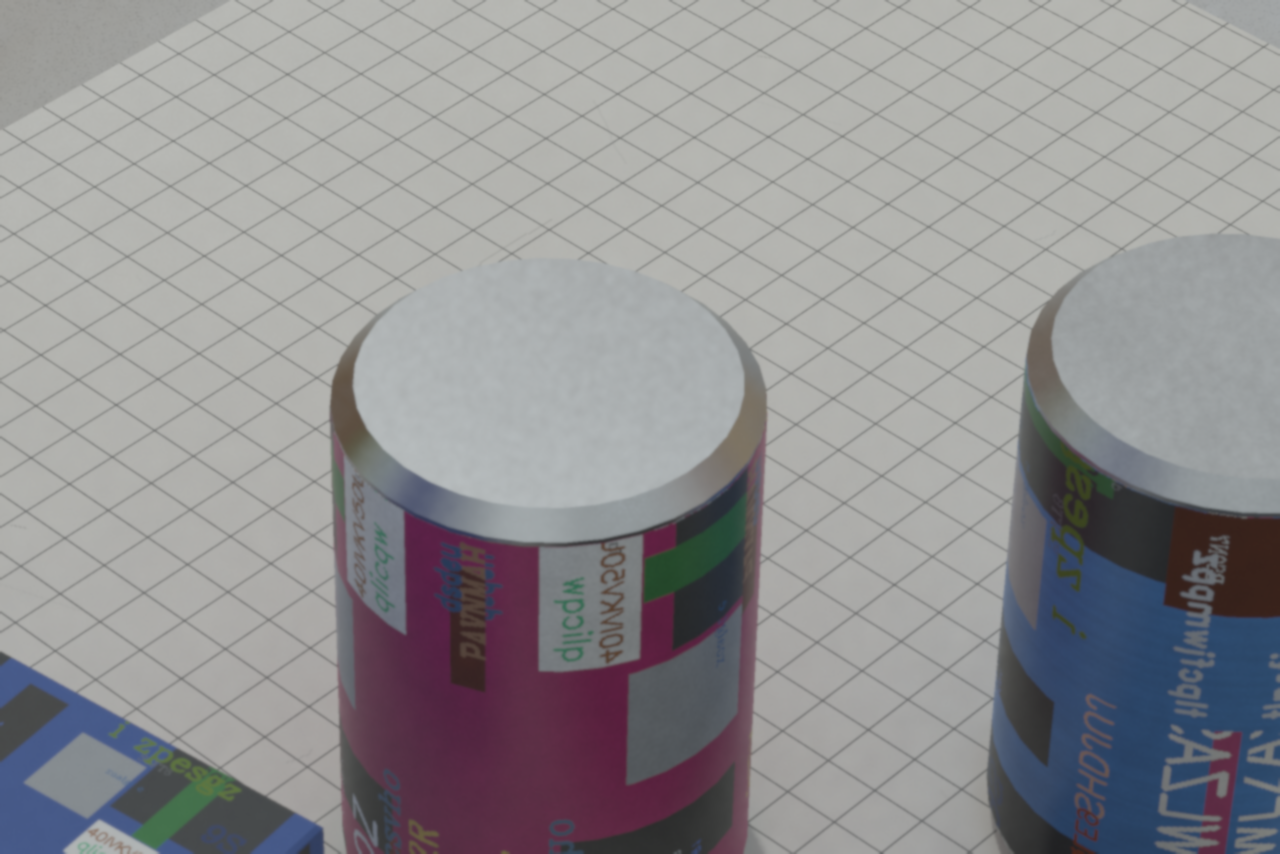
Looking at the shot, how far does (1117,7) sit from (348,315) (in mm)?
205

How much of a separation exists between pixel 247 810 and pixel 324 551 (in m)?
0.191

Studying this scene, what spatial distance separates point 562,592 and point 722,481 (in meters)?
0.032

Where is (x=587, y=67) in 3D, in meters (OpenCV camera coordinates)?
(-0.012, -0.080, 1.048)

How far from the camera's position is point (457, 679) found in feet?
2.594

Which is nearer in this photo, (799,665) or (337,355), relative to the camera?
(799,665)

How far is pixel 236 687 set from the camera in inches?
35.15

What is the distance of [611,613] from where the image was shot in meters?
0.779

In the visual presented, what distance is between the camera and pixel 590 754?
2.621 ft

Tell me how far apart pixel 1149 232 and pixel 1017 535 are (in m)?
0.199

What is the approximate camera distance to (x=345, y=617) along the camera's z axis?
810 mm

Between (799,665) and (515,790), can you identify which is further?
(799,665)

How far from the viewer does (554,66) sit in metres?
1.048

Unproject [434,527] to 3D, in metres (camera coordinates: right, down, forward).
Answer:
(-0.034, 0.016, 0.771)

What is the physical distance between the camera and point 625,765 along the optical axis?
80.3cm

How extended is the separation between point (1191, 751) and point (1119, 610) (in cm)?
3.1

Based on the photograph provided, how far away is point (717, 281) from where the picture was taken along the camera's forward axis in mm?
990

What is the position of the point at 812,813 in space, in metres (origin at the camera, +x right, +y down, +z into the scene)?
(0.032, 0.072, 0.870)

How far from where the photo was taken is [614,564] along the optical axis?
30.40 inches

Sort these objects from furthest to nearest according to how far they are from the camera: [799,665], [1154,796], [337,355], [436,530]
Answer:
[337,355], [799,665], [1154,796], [436,530]

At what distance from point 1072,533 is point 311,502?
194 mm

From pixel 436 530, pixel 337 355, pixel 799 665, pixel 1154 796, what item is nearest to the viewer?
pixel 436 530
